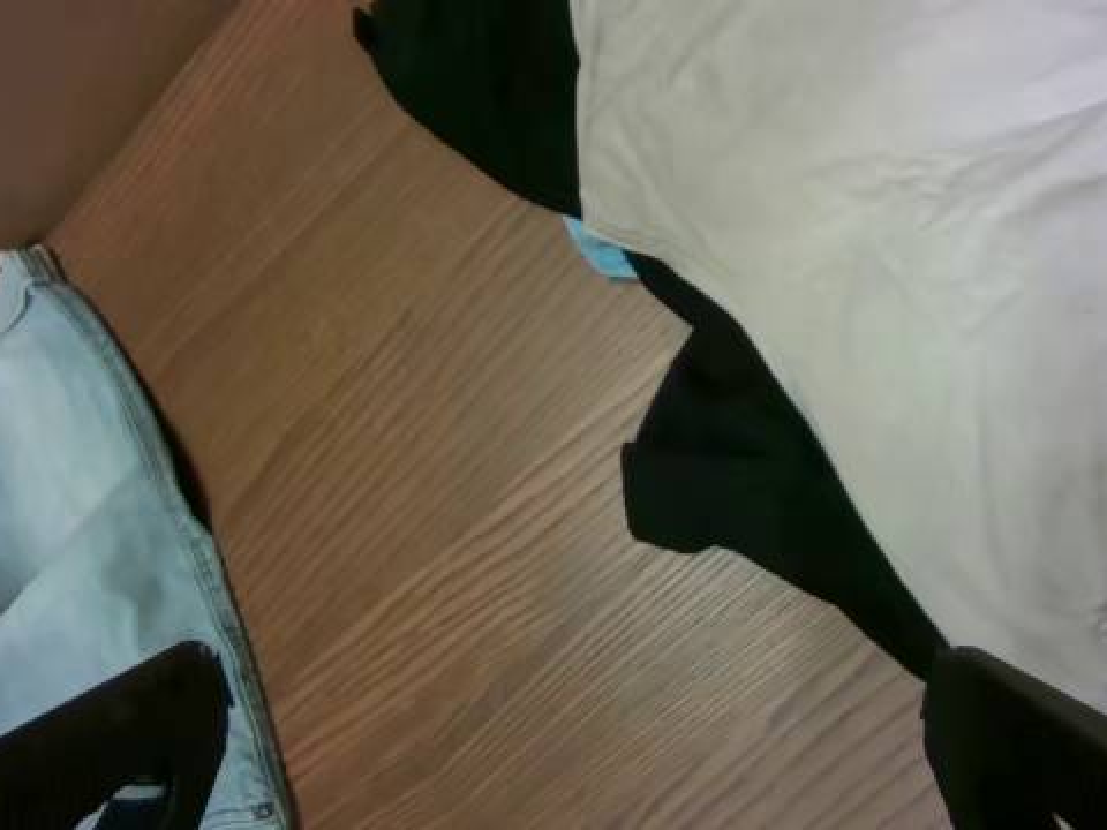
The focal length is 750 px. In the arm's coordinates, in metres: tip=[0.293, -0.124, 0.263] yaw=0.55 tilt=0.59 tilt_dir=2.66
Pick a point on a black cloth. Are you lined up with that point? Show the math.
Black cloth: pixel (732, 485)
Where the gripper would land: (758, 528)
Offset right in the picture ~ -0.010 m
Offset up in the picture ~ 0.019 m
Picture right, in the arm's axes = (cos(yaw), sin(yaw)) = (cos(0.55), sin(0.55)) = (0.853, 0.523)
Picture up, in the arm's axes = (-sin(yaw), cos(yaw)) = (-0.523, 0.853)
Move = offset right * picture right + offset up * picture up = -0.010 * (0.853, 0.523) + 0.019 * (-0.523, 0.853) = (-0.018, 0.011) m
Target = tip + move = (0.293, -0.124) + (-0.018, 0.011) = (0.275, -0.113) m
Distance to move = sqrt((-0.018)**2 + 0.011**2) = 0.021 m
Lined up (within 0.02 m)? 0.021 >= 0.02, so no
